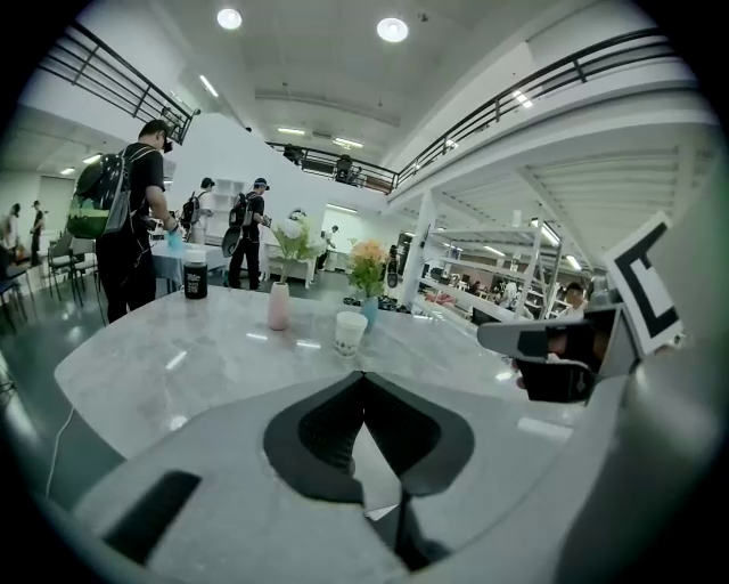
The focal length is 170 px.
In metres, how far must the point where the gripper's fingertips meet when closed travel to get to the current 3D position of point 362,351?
0.35

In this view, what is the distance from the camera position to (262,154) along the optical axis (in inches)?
105.44

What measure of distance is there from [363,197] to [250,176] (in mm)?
3119

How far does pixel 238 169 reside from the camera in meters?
2.57

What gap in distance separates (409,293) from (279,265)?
2523 mm

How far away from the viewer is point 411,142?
4104mm

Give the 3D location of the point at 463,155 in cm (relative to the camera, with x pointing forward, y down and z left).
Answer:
(192.0, -190.3, -140.9)

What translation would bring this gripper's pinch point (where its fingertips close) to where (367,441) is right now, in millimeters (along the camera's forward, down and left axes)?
(93, 173, 5)

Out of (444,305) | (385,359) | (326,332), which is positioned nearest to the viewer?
(385,359)

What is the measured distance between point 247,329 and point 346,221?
5.27m

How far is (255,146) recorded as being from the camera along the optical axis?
2573mm

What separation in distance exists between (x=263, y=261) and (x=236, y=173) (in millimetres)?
1916

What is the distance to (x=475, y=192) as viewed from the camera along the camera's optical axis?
264.6 cm

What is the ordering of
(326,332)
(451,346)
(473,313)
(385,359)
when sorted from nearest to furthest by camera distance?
(385,359) → (326,332) → (451,346) → (473,313)

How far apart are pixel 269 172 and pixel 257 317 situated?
3.75 metres

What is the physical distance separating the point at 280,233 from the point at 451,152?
3005 millimetres

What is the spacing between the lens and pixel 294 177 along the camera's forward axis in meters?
3.08

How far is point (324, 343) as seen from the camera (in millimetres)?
434

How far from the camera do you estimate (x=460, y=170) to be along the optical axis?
203.8 cm

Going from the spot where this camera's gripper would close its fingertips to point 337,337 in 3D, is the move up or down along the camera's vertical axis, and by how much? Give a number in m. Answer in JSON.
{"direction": "down", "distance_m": 0.060}

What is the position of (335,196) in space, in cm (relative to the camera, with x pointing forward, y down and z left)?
(458.1, -261.9, 84.9)

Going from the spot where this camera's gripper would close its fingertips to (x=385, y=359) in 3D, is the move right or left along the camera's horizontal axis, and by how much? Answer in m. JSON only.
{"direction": "right", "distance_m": 0.045}

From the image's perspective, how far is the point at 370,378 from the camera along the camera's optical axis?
0.10 meters

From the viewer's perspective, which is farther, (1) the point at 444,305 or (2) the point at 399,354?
(1) the point at 444,305

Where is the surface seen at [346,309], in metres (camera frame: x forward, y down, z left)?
(0.708, 0.091, 0.076)

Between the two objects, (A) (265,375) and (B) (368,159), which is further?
(B) (368,159)

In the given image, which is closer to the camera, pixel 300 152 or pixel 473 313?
pixel 473 313
